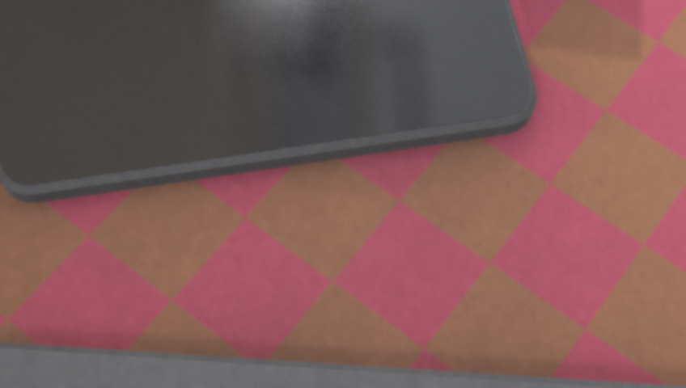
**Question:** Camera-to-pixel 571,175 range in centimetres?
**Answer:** 26.5

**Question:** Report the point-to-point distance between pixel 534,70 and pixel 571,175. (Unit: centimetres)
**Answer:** 3.4

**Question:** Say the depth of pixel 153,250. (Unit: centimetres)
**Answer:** 25.4

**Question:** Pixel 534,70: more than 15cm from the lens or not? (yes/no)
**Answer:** Yes

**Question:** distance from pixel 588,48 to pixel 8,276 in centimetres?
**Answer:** 16.8

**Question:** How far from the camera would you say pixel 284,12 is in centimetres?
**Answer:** 27.6

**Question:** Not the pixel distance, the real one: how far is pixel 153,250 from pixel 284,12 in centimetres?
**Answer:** 7.5

